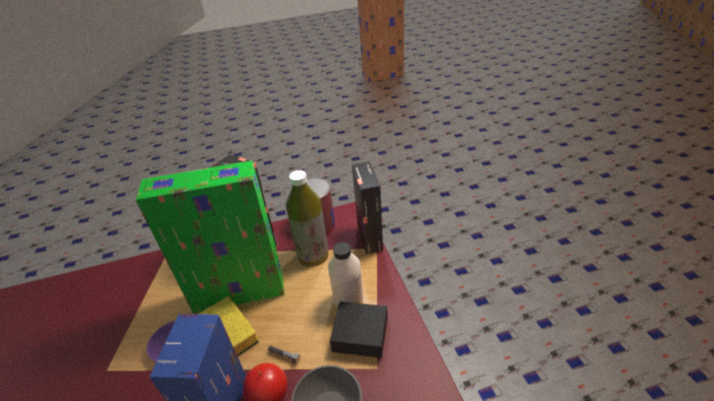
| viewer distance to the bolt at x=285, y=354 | 72.8 cm |
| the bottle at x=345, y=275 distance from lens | 74.3 cm |
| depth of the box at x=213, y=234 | 71.6 cm |
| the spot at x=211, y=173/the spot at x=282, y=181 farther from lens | the spot at x=282, y=181 |
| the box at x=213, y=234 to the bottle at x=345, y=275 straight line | 23.2 cm |
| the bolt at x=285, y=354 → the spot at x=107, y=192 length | 211.6 cm |
